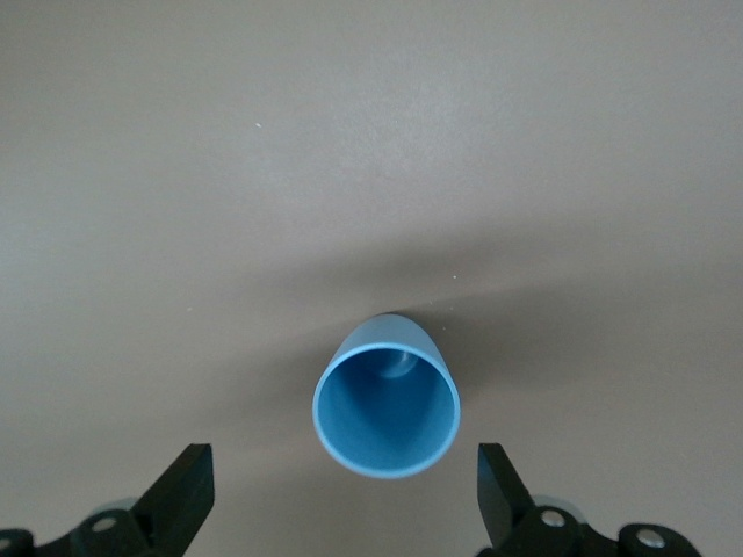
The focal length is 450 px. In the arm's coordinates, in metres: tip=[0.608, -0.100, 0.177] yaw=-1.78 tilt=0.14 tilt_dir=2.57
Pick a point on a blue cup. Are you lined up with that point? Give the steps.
Blue cup: pixel (387, 407)
Going straight down, the gripper lands at: (370, 327)
Gap right in the image ≈ 0.011 m
Gap up in the image ≈ -0.057 m
Image right, in the arm's axes = (cos(yaw), sin(yaw)) = (cos(-1.78), sin(-1.78)) = (-0.208, -0.978)
Image up, in the arm's axes = (-sin(yaw), cos(yaw)) = (0.978, -0.208)
Move = gap right × image right + gap up × image up = 0.011 × (-0.208, -0.978) + (-0.057) × (0.978, -0.208) = (-0.058, 0.001) m
New position = tip + move = (0.608, -0.100) + (-0.058, 0.001) = (0.550, -0.099) m
Length of the move = √((-0.058)² + 0.001²) = 0.058 m
Lined up (within 0.02 m)? 0.058 ≥ 0.02, so no
